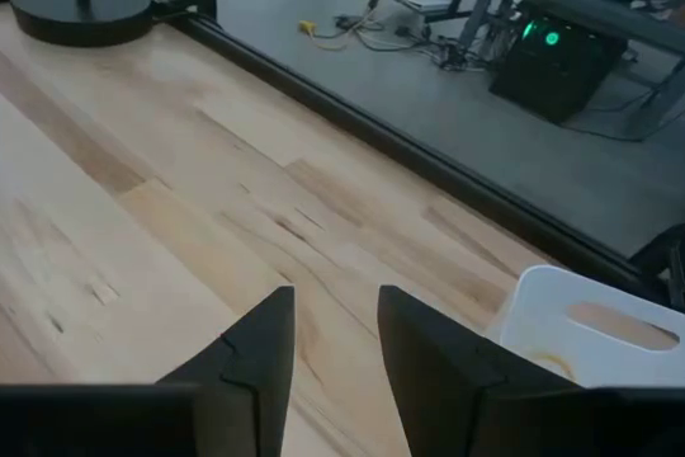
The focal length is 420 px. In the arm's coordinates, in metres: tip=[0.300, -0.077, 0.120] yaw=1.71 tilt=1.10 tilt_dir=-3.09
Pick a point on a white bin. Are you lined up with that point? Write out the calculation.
White bin: pixel (599, 361)
Where the gripper would land if lowered vertically: (272, 447)
Gap right in the picture ≈ 0.192 m
Gap up in the picture ≈ 0.049 m
Picture right, in the arm's axes = (cos(yaw), sin(yaw)) = (cos(1.71), sin(1.71)) = (-0.139, 0.990)
Picture up, in the arm's axes = (-sin(yaw), cos(yaw)) = (-0.990, -0.139)
Move = gap right × picture right + gap up × picture up = 0.192 × (-0.139, 0.990) + 0.049 × (-0.990, -0.139) = (-0.075, 0.183) m
Target = tip + move = (0.300, -0.077) + (-0.075, 0.183) = (0.225, 0.106) m
Distance to move = √((-0.075)² + 0.183²) = 0.198 m
Lined up (within 0.02 m)? 0.198 ≥ 0.02, so no
